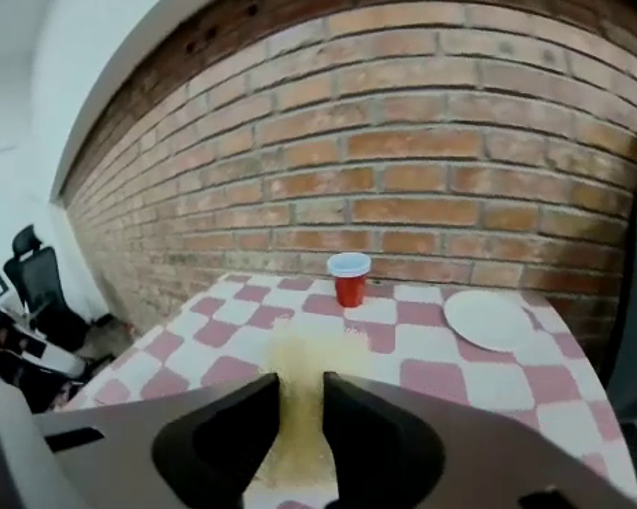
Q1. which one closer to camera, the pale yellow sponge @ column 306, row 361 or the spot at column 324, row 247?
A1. the pale yellow sponge @ column 306, row 361

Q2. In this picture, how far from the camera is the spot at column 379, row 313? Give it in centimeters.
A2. about 36.6 cm

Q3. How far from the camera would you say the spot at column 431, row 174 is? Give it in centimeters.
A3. about 34.5 cm

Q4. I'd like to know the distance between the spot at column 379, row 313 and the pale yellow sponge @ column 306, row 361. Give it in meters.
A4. about 0.281 m

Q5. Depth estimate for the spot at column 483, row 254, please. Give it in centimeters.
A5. about 36.2 cm

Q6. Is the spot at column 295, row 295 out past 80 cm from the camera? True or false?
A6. false

